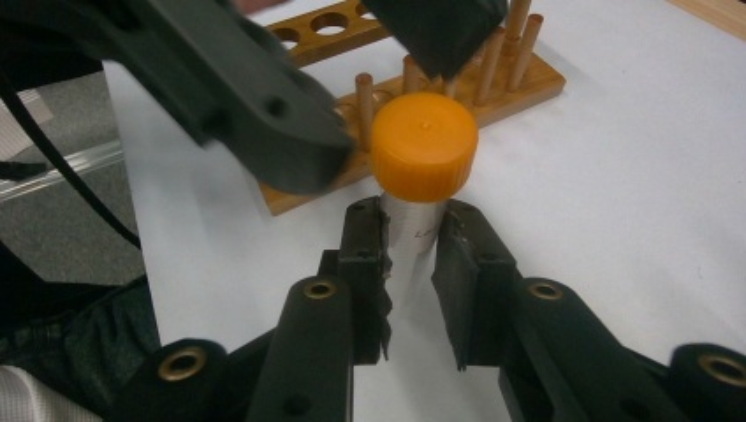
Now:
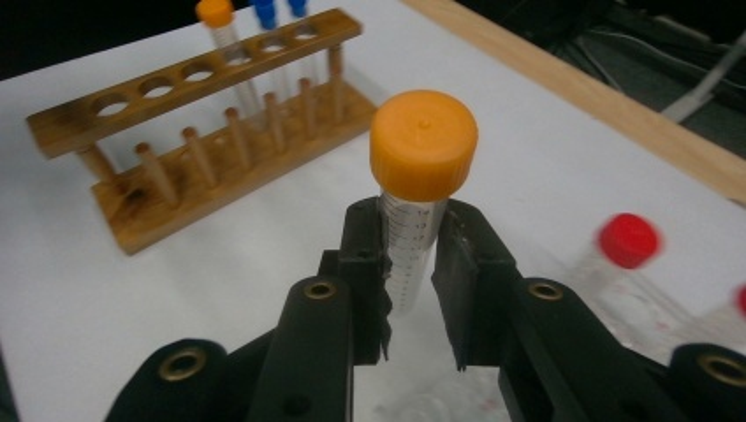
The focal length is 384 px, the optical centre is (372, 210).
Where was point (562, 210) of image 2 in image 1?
out of view
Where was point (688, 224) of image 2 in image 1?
out of view
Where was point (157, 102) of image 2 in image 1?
[330, 41]
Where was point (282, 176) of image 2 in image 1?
hidden
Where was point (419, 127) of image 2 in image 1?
moved
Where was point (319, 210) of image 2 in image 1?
[486, 190]
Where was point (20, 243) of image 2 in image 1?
[169, 188]
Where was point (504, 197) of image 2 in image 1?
[737, 203]
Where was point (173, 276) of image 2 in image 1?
[319, 246]
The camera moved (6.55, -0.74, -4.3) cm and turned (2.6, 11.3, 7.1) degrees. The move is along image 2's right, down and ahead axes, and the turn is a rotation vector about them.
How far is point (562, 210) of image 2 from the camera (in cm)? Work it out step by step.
In image 1: out of view, so can't triangulate
Depth by eye ≈ 31.6 cm
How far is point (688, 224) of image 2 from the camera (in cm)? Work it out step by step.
In image 1: out of view, so can't triangulate
Depth by eye ≈ 31.2 cm
